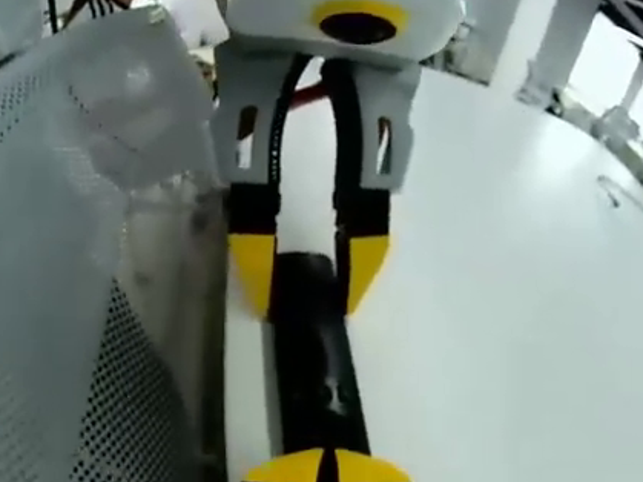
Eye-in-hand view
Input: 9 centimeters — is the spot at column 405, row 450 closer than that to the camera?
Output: No.
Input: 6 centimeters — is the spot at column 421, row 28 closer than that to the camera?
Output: No.
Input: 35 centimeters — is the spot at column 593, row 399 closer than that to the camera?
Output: Yes.
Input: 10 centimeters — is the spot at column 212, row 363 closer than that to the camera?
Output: No.
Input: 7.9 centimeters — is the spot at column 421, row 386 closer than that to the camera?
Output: No.
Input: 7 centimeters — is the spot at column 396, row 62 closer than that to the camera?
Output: No.
